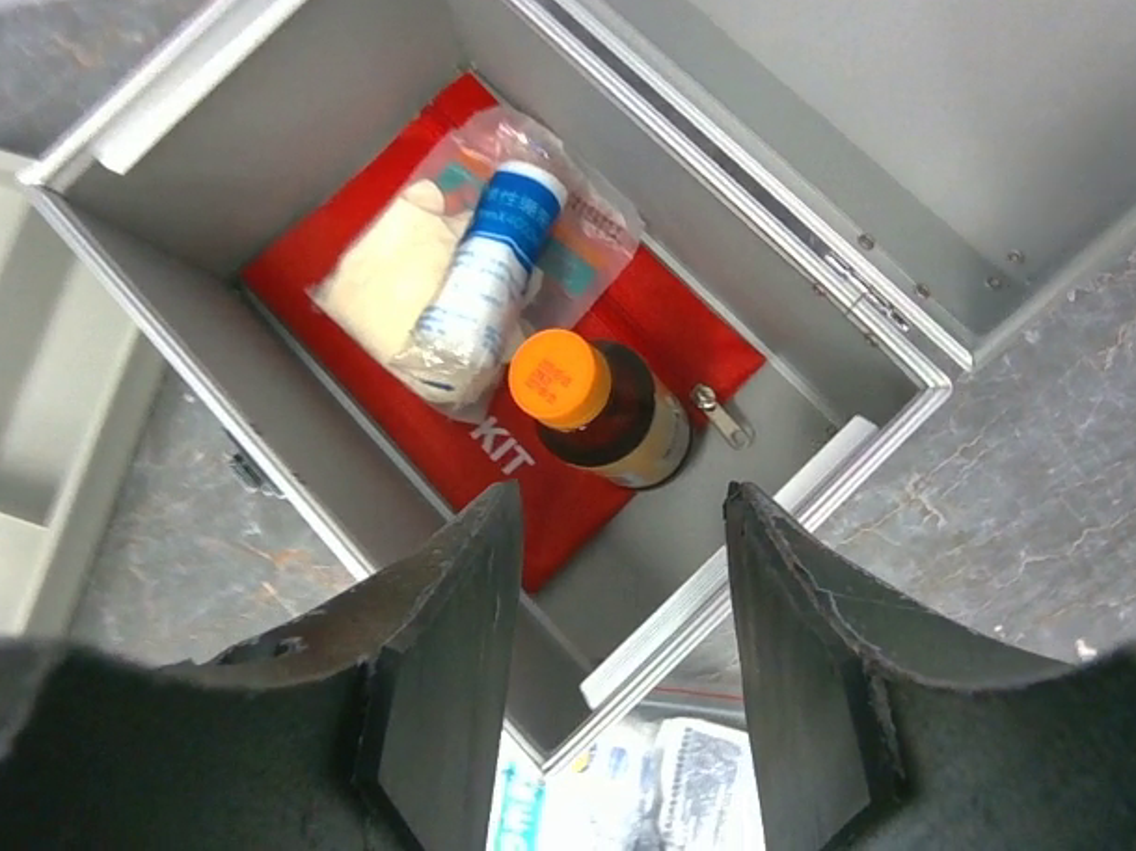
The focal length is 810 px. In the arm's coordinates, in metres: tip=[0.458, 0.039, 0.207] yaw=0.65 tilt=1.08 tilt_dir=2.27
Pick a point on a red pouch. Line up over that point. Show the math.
Red pouch: at (649, 315)
Going straight down, the gripper lands at: (664, 531)
Error right in the image ≈ -0.006 m
Error up in the image ≈ 0.090 m
Image right, in the arm's axes = (cos(yaw), sin(yaw)) = (cos(0.65), sin(0.65)) = (0.796, 0.605)
Image up, in the arm's axes = (-sin(yaw), cos(yaw)) = (-0.605, 0.796)
Move = error right × image right + error up × image up = -0.006 × (0.796, 0.605) + 0.090 × (-0.605, 0.796) = (-0.059, 0.068) m
Goal = tip + move = (0.458, 0.039) + (-0.059, 0.068) = (0.399, 0.107) m
Length of the move = √((-0.059)² + 0.068²) = 0.090 m
Already lined up (within 0.02 m)? 0.090 ≥ 0.02, so no
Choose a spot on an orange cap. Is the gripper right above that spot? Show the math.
Orange cap: at (561, 377)
Going straight down, the gripper lands at: (664, 531)
Error right in the image ≈ -0.027 m
Error up in the image ≈ 0.043 m
Image right, in the arm's axes = (cos(yaw), sin(yaw)) = (cos(0.65), sin(0.65)) = (0.796, 0.605)
Image up, in the arm's axes = (-sin(yaw), cos(yaw)) = (-0.605, 0.796)
Move = error right × image right + error up × image up = -0.027 × (0.796, 0.605) + 0.043 × (-0.605, 0.796) = (-0.048, 0.018) m
Goal = tip + move = (0.458, 0.039) + (-0.048, 0.018) = (0.410, 0.057) m
Length of the move = √((-0.048)² + 0.018²) = 0.051 m
Lined up (within 0.02 m)? 0.051 ≥ 0.02, so no
